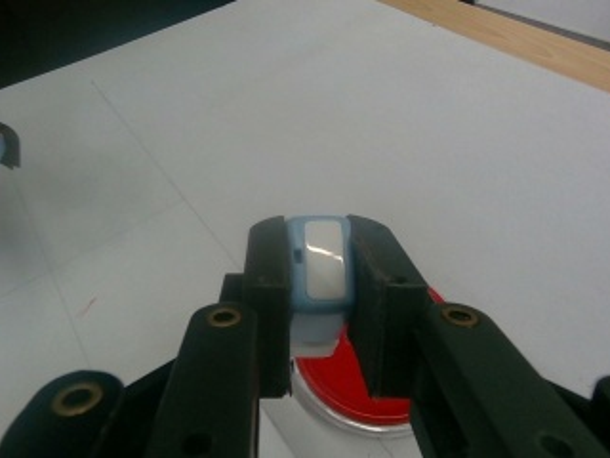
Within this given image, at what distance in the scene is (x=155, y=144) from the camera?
311 millimetres

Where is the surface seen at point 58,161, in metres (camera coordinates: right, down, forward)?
(-0.189, -0.052, 0.304)

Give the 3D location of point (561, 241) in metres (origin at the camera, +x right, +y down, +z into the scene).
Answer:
(0.141, 0.007, 0.236)

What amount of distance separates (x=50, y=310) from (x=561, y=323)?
0.266 metres

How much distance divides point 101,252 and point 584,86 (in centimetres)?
36.7

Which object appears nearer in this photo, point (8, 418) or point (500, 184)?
point (8, 418)

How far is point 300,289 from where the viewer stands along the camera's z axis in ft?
0.290

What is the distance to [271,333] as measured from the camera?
77 mm

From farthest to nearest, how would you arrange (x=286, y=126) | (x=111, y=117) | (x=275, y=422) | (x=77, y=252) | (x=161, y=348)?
1. (x=111, y=117)
2. (x=286, y=126)
3. (x=77, y=252)
4. (x=161, y=348)
5. (x=275, y=422)

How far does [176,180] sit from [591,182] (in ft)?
0.874

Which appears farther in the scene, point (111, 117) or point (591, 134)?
point (111, 117)

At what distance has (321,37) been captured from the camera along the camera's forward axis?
1.309 feet

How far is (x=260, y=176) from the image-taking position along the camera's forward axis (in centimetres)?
28.2

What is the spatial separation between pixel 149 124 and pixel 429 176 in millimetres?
218

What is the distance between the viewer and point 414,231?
24.6 cm

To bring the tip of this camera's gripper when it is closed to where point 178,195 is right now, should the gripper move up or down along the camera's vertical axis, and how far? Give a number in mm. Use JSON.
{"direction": "up", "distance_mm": 29}

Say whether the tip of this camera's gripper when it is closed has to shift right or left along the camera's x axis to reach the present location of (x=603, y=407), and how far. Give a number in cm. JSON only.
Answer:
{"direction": "right", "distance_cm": 3.9}

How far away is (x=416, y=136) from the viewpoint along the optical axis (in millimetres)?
300

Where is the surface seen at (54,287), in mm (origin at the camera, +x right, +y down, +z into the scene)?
(-146, 34, 232)

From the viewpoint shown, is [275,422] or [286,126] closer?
[275,422]

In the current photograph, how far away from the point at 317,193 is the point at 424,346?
20.2 centimetres

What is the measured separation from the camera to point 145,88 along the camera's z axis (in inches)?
14.17

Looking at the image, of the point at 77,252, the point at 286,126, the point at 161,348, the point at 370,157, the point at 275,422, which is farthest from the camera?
the point at 286,126

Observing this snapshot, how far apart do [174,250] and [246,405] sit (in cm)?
20.6

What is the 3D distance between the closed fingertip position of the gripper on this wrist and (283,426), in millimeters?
105

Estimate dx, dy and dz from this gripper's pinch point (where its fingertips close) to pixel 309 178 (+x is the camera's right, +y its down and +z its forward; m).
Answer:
(0.001, -0.040, 0.166)

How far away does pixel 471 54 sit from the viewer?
0.364 metres
